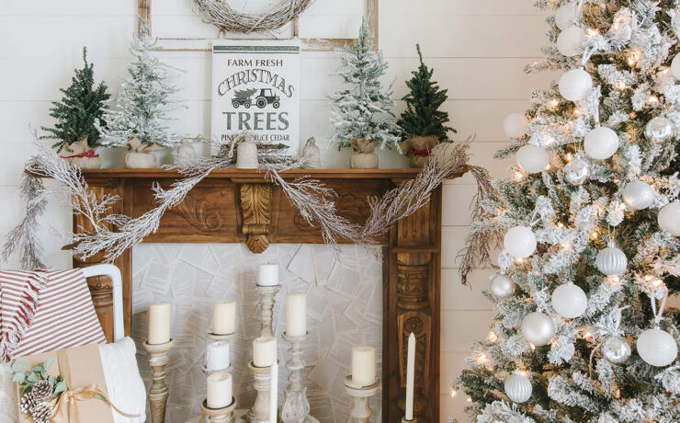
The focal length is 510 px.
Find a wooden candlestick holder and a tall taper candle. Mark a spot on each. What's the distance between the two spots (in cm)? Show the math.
Wooden candlestick holder: pixel (266, 308), depth ≈ 151.0 cm
Tall taper candle: pixel (410, 378), depth ≈ 133.0 cm
Gap in the image plane ≈ 42.3 cm
Depth gap = 151.0 − 133.0 = 18.0 cm
Total distance = √(gap in the image plane² + depth gap²) = √(42.3² + 18.0²) = 46.0 cm
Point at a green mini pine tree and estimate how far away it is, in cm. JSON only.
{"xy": [78, 109], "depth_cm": 149.4}
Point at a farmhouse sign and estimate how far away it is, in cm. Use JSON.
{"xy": [256, 90], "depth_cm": 160.7}
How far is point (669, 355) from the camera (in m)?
0.980
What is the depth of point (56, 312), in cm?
135.8
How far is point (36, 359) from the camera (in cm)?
128.1
